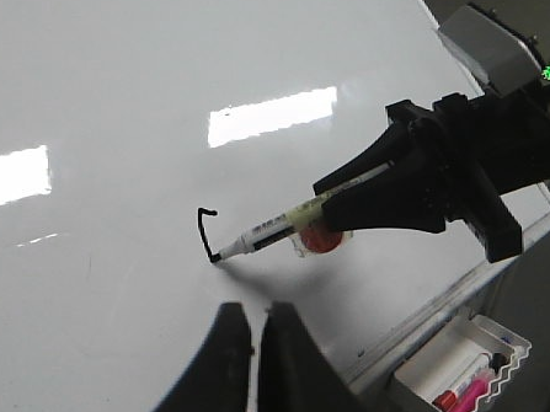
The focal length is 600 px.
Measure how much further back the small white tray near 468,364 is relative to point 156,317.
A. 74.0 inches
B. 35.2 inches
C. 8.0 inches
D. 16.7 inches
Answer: D
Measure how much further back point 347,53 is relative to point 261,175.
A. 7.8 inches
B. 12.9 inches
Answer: A
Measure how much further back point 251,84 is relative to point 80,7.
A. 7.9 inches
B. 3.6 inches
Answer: B
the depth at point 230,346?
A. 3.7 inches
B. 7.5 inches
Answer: A
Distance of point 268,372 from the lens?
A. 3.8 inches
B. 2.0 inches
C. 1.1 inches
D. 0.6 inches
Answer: A
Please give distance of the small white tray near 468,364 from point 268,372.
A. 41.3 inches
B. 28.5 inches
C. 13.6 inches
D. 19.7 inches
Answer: B
